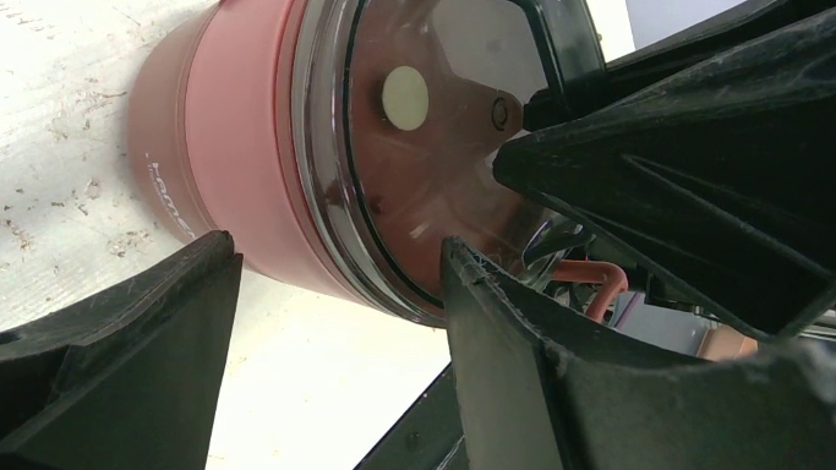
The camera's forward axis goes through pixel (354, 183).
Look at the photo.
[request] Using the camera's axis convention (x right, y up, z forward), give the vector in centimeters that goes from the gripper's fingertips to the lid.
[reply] (2.3, 4.7, 0.4)
